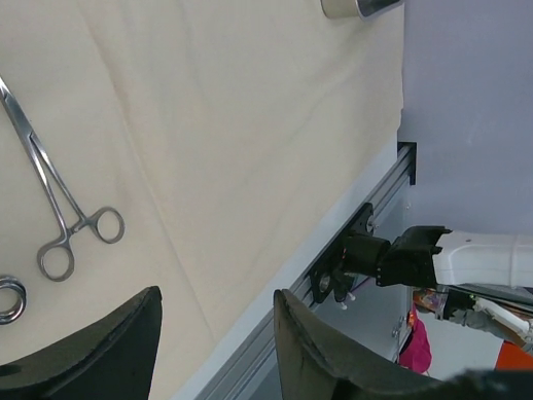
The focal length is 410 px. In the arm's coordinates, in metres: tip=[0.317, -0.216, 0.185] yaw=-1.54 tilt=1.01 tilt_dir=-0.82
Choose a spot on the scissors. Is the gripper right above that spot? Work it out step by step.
Scissors: at (36, 152)
Where the gripper would land: (23, 226)
Error right in the picture: about 0.013 m
Error up in the picture: about 0.045 m
Picture right, in the arm's axes = (cos(yaw), sin(yaw)) = (cos(-1.54), sin(-1.54)) = (0.031, -1.000)
Picture up, in the arm's axes = (-sin(yaw), cos(yaw)) = (1.000, 0.031)
Move = error right * picture right + error up * picture up = 0.013 * (0.031, -1.000) + 0.045 * (1.000, 0.031) = (0.045, -0.012) m
Goal = tip + move = (0.317, -0.216) + (0.045, -0.012) = (0.362, -0.228) m
Distance to move = sqrt(0.045^2 + (-0.012)^2) = 0.047 m
Lined up (within 0.02 m)? 0.047 >= 0.02, so no
